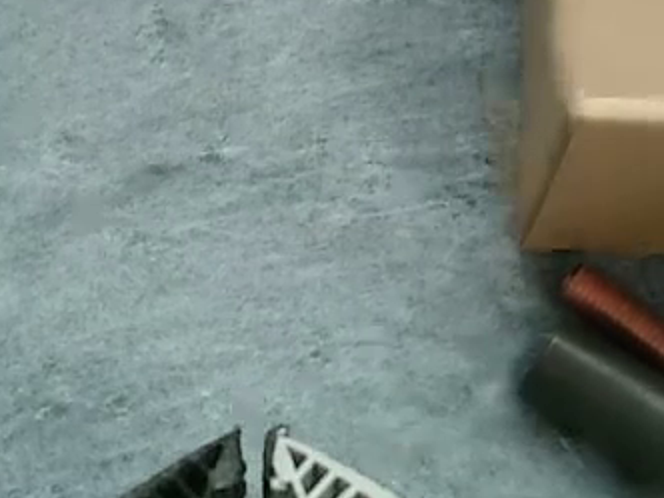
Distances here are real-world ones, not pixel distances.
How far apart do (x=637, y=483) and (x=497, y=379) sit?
3.3 centimetres

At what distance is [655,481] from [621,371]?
0.86 inches

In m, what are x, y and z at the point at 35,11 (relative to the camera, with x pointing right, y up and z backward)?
(-0.074, 0.059, -0.230)

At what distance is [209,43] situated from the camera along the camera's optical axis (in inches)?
8.78

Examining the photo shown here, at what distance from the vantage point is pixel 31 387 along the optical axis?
0.188 meters

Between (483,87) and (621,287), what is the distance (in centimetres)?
5.9

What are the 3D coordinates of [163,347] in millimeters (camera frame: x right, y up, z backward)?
(-36, -21, -190)

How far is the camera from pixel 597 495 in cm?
17.4

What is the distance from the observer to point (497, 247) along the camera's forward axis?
0.197m

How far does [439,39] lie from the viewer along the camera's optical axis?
22.0 cm

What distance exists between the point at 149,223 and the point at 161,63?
4.3 centimetres

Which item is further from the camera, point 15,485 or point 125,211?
point 125,211

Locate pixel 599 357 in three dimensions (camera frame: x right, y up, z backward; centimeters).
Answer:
(5.0, -2.0, -17.1)

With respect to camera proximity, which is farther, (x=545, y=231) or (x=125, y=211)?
(x=125, y=211)

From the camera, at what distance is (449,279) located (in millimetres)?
194

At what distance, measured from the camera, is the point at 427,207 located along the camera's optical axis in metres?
0.202

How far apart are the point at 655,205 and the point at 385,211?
0.188 ft

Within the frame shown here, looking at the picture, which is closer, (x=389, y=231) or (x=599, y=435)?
(x=599, y=435)

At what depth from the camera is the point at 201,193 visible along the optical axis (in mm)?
206

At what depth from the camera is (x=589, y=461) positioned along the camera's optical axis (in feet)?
0.579

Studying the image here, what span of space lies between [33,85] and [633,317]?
148 millimetres
